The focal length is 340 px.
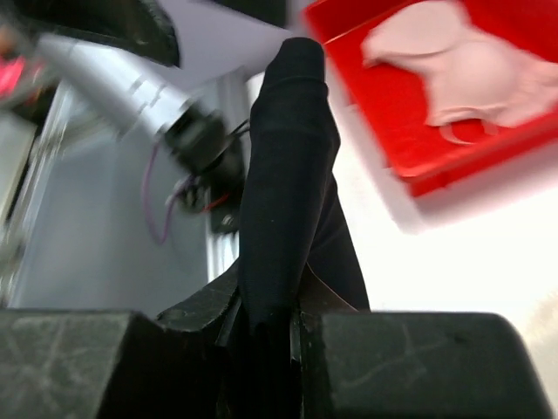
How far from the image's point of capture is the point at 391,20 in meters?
0.591

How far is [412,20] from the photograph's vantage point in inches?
22.53

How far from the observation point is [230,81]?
0.722 meters

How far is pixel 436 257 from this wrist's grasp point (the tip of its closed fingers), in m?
0.313

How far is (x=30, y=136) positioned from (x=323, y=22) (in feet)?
8.311

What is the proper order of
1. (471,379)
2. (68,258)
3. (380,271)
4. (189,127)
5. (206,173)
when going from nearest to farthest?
(471,379) < (380,271) < (189,127) < (206,173) < (68,258)

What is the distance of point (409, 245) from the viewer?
0.420 meters

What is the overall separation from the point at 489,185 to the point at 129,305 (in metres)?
0.535

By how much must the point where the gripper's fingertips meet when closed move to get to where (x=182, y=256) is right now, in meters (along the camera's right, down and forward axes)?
(-0.157, 0.058, 0.389)

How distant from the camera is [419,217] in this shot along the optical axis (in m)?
0.433

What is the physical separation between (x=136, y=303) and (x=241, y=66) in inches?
20.28

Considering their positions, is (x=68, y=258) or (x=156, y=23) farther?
(x=68, y=258)

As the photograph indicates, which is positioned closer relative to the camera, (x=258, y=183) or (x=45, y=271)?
(x=258, y=183)

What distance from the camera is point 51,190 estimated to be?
2.523 ft

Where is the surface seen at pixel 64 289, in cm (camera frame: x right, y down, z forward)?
(-39.0, 14.3, 59.6)

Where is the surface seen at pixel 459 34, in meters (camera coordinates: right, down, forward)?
(0.265, -0.266, 0.521)

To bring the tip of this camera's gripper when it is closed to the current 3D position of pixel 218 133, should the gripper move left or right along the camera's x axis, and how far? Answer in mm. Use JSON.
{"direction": "left", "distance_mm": 87}

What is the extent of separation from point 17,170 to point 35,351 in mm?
2821

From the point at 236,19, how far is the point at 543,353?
0.686 metres

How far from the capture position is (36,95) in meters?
1.168

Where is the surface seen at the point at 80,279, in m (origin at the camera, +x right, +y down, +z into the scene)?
(-0.358, 0.125, 0.592)

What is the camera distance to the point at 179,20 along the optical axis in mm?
642

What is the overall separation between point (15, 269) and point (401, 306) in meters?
0.725

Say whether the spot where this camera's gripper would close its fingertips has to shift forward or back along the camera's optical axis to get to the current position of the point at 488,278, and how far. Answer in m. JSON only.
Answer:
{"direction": "forward", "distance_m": 0.221}

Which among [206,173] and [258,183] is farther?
[206,173]

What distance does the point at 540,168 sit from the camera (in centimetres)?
40.9

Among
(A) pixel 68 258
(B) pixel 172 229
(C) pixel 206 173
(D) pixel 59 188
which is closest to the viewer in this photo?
(C) pixel 206 173
